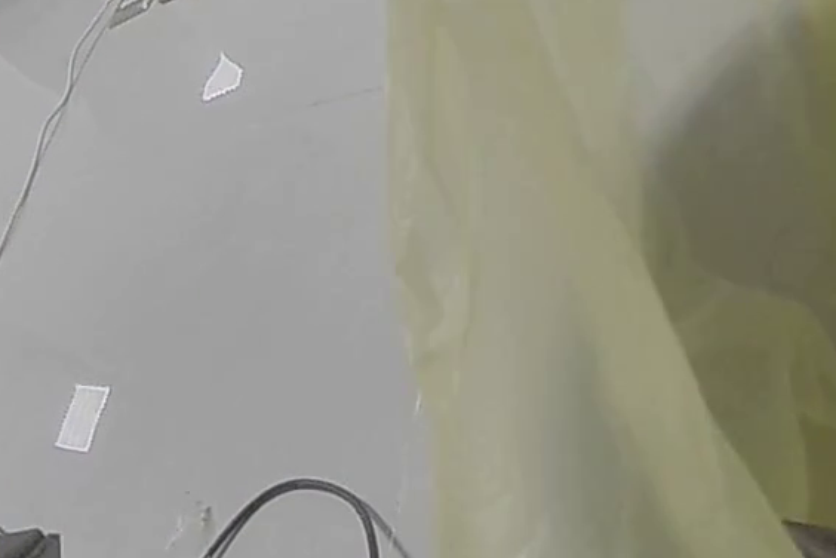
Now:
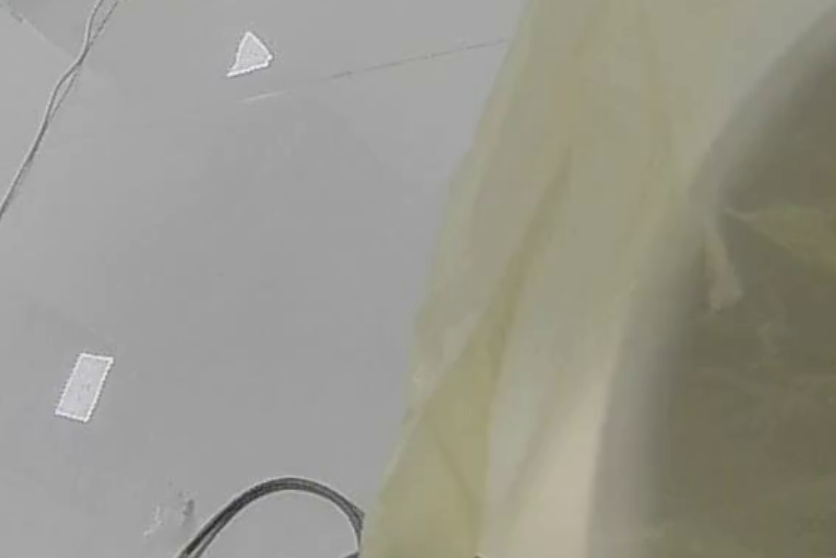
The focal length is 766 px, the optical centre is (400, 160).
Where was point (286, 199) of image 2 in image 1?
[276, 223]
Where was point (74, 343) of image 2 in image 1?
[71, 375]
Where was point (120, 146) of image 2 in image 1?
[113, 181]
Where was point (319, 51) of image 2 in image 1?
[296, 81]
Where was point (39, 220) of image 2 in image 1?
[39, 257]
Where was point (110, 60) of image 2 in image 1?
[95, 98]
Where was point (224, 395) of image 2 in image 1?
[232, 408]
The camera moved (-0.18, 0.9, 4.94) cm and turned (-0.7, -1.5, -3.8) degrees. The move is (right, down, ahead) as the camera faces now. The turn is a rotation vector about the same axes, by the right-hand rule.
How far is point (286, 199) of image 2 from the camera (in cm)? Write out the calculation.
In image 1: (276, 223)
Lens distortion: small
Without the rotation = (276, 223) rotated by (0.7, 1.5, 3.8) degrees = (293, 206)
Shift in x = 293 − 286 = 7 px, too small to triangulate
Depth ≈ 62.5 cm
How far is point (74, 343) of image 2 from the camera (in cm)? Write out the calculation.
In image 1: (71, 375)
Lens distortion: too large to triangulate
Depth ≈ 68.8 cm
